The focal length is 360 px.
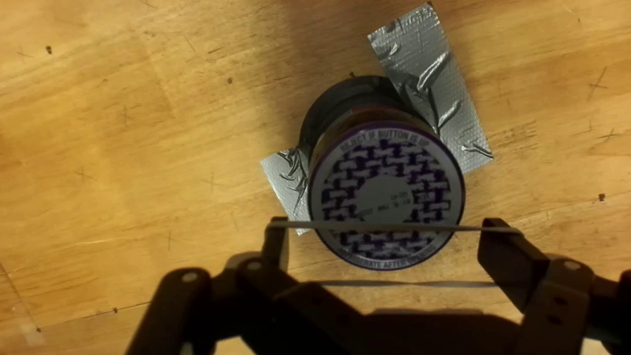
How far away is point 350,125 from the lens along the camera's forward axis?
0.16m

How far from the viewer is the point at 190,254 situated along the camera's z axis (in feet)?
1.05

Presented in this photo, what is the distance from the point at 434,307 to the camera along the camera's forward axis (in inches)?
12.39

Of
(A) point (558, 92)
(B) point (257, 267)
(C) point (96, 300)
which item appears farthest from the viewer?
(C) point (96, 300)

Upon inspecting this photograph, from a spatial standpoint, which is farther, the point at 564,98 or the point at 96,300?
the point at 96,300

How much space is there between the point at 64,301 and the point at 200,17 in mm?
290

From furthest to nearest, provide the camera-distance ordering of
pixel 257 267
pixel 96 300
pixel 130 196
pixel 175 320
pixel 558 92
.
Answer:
pixel 96 300 → pixel 130 196 → pixel 558 92 → pixel 257 267 → pixel 175 320

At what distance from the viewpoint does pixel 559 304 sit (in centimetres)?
9.0

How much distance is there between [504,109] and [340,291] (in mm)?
198

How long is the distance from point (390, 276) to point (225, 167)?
0.17 metres

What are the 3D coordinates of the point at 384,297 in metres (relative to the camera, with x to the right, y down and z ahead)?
(0.059, 0.103, 0.317)

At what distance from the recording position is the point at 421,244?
155 mm

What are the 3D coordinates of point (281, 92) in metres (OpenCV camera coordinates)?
(-0.027, -0.066, 0.276)

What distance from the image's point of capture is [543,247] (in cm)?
29.2

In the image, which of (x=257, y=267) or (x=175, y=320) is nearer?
(x=175, y=320)

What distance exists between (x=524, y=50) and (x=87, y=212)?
0.37 meters

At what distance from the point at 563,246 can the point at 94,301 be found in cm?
41.4

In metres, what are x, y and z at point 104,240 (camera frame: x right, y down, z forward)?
(-0.189, 0.055, 0.322)

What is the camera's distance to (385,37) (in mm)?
259

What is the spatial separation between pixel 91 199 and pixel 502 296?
361 millimetres

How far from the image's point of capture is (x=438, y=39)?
0.26 m

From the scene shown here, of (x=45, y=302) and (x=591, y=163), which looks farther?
(x=45, y=302)

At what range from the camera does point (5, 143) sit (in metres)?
0.30
